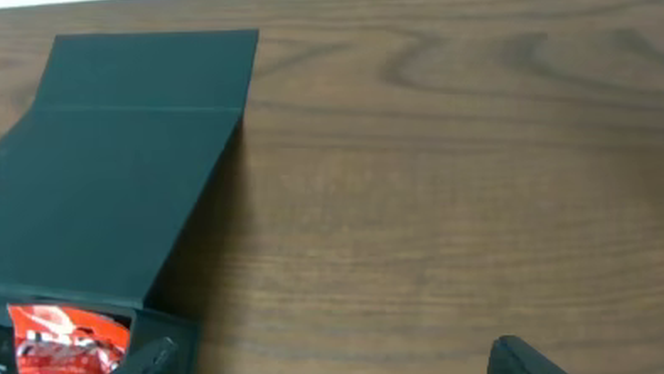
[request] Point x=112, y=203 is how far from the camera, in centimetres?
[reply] 36.6 centimetres
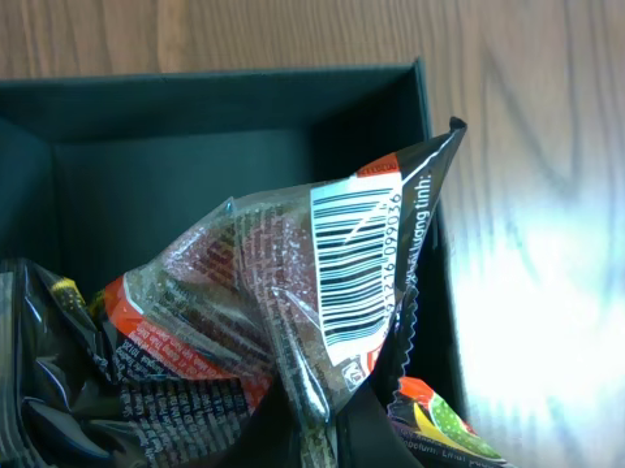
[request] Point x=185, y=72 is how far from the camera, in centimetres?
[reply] 24.1 centimetres
